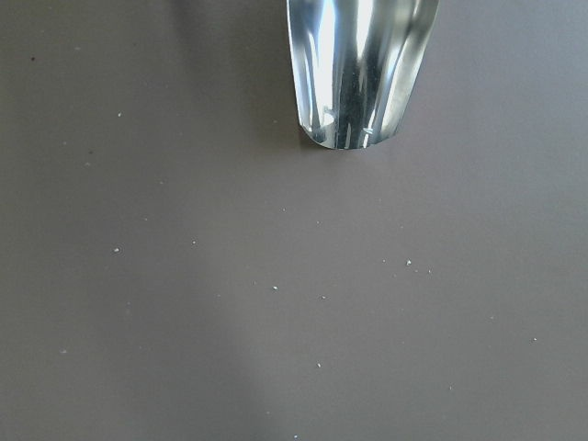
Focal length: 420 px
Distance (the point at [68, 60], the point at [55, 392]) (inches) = 9.5
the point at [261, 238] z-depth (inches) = 12.4
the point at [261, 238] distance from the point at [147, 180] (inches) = 3.6
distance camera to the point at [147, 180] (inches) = 12.0
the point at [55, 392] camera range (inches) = 12.4
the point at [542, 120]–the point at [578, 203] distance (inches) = 2.8
